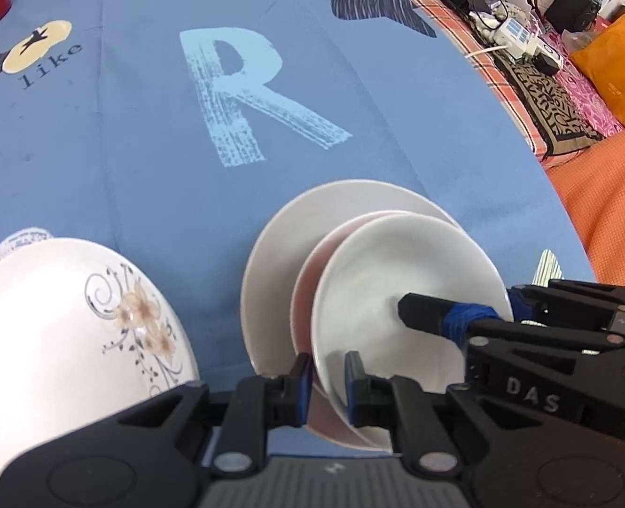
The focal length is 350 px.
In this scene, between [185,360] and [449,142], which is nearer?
[185,360]

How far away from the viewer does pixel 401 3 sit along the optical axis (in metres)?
0.428

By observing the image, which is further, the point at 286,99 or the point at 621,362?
the point at 286,99

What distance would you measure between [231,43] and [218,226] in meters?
0.218

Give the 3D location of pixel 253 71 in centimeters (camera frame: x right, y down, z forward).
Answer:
(-6.0, -17.8, 30.6)

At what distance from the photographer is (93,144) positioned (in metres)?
0.246

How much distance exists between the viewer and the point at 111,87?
0.270 m

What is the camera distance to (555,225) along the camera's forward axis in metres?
0.327

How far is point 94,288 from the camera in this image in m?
0.185

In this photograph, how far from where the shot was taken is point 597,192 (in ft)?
1.909

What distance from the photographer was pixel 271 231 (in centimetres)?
18.3

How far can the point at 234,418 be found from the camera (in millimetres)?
75

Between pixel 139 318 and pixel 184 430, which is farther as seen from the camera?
pixel 139 318

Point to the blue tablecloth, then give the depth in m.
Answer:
(139,151), 0.252 m

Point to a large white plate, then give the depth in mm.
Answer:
[280,235], 183 mm

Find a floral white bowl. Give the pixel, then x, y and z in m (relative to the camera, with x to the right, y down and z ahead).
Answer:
(59, 339), at (-0.169, 0.052, 0.182)

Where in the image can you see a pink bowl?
(310, 282)

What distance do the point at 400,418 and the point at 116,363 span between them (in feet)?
0.573

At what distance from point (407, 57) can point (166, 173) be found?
309 millimetres

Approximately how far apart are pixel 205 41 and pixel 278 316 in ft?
1.022

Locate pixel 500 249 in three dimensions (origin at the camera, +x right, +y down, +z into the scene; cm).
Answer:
(17.5, -0.6, 29.4)
